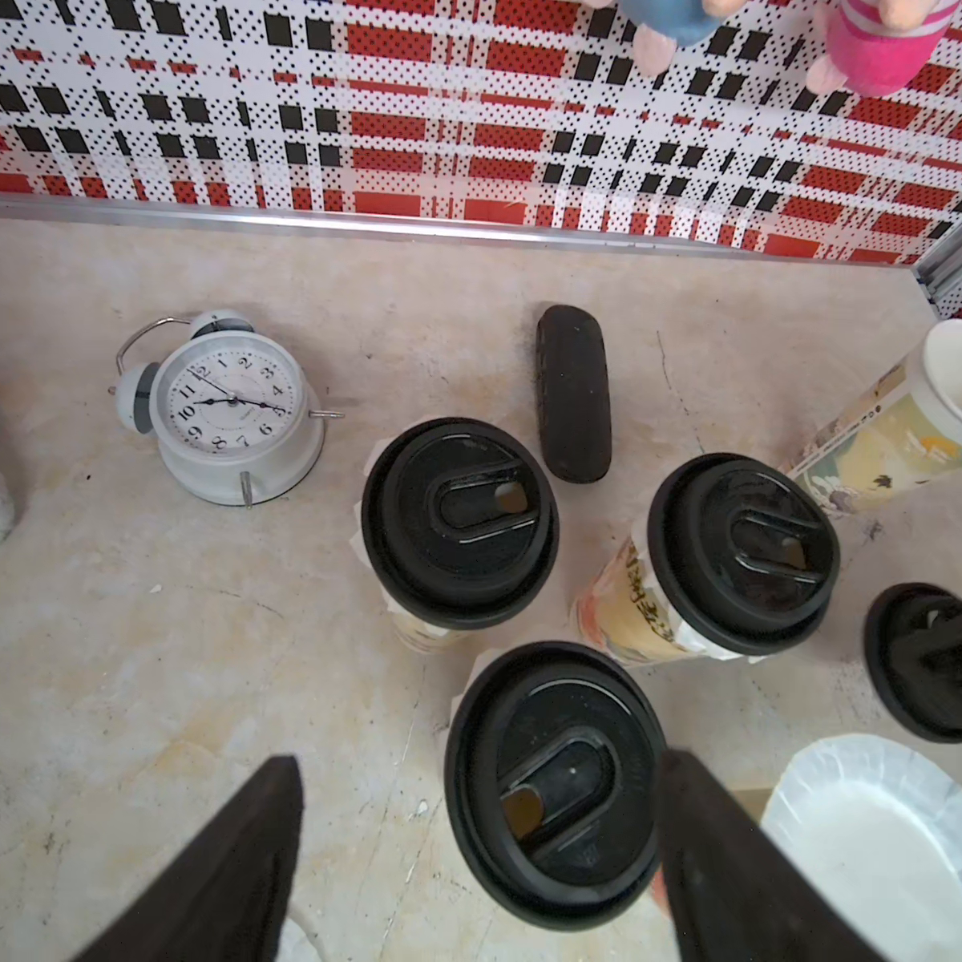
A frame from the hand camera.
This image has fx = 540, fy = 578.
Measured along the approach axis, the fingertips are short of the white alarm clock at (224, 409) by 29.8 centimeters.
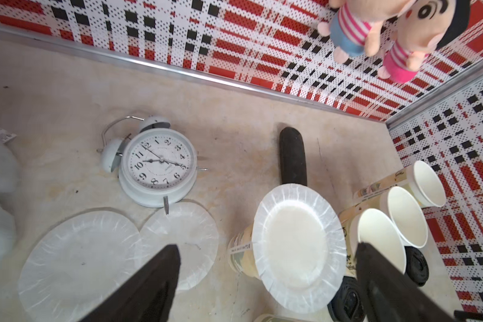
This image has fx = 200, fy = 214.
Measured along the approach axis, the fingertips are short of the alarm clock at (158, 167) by 20.0 centimeters.
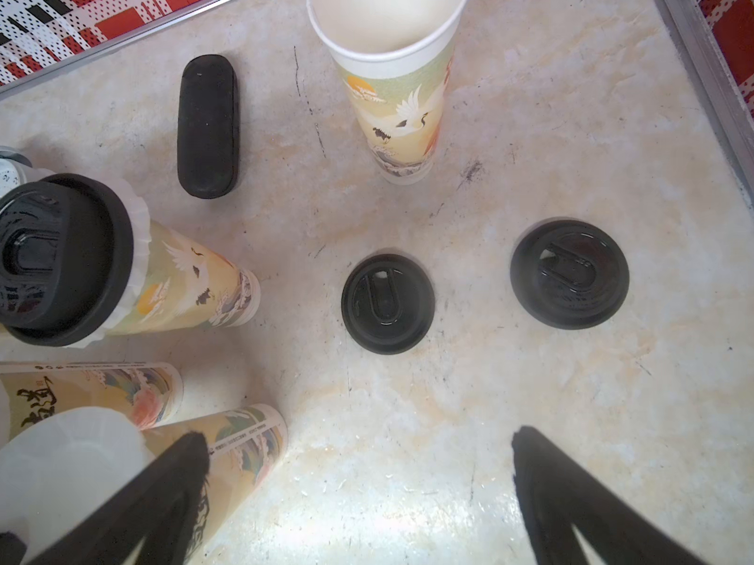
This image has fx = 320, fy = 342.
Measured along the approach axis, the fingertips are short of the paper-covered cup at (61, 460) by 3.4 centimeters.
